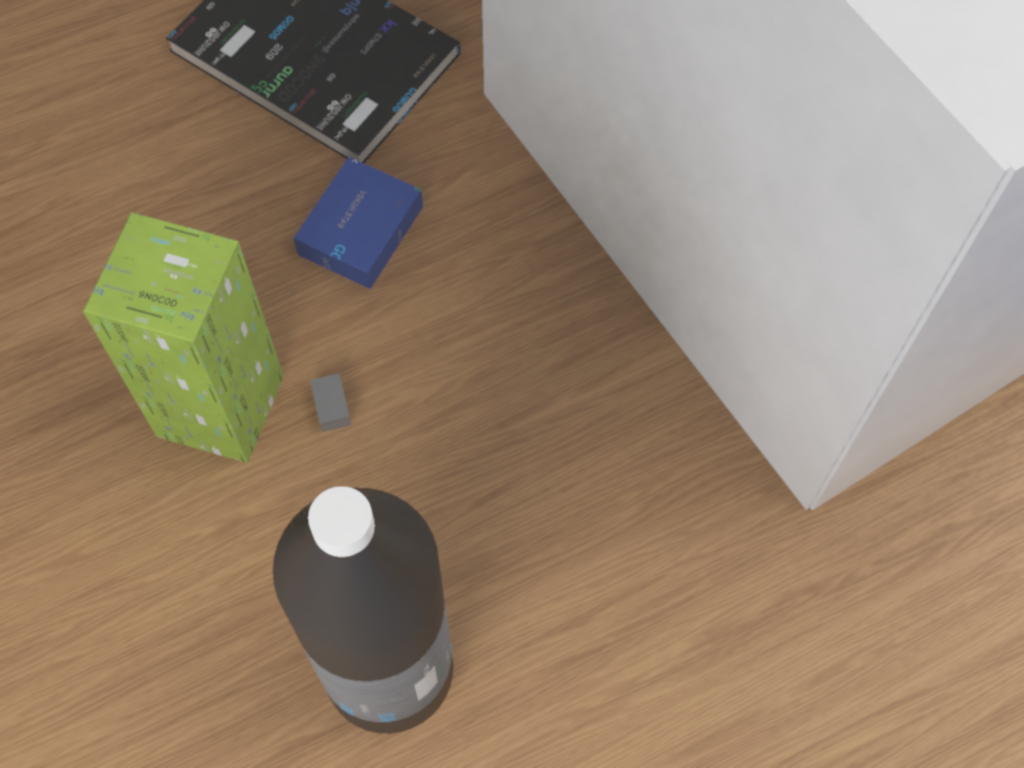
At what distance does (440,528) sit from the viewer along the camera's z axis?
3.249ft

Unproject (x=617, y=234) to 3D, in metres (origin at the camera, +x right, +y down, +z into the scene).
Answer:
(0.079, -0.112, 1.046)

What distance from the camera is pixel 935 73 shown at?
624mm

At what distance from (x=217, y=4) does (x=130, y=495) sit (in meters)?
0.43

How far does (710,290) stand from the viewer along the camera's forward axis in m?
0.95

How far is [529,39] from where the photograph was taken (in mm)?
1001

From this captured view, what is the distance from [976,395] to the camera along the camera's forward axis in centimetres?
100.2

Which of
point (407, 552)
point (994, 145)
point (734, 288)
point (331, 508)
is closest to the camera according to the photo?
point (994, 145)

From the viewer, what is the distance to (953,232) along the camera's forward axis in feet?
2.17

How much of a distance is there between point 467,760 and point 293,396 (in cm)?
29.5

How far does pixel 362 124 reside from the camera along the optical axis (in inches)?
43.85

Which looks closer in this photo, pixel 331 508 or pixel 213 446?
pixel 331 508

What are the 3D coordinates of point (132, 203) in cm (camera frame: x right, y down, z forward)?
(-30.0, -14.3, 110.2)

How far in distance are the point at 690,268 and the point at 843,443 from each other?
163 mm

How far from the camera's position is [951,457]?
101.5 cm

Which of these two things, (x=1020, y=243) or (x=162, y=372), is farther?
(x=162, y=372)

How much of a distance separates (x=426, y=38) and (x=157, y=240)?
1.251 ft

